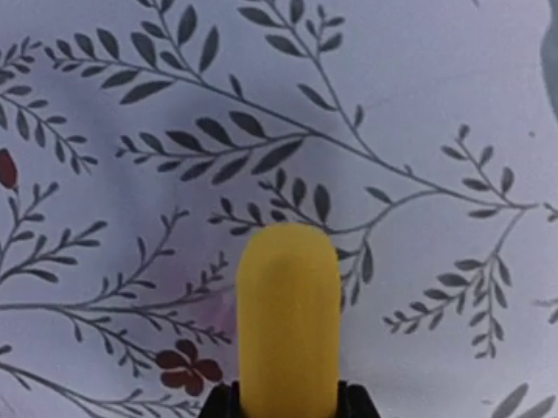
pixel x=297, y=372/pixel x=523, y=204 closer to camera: Pixel x=297, y=372.
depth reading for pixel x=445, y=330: 0.116 m.
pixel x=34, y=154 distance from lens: 0.115 m.
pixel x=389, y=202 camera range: 0.113 m.
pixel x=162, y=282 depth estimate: 0.117 m.
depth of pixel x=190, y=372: 0.119 m.
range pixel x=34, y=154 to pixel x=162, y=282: 0.042 m.
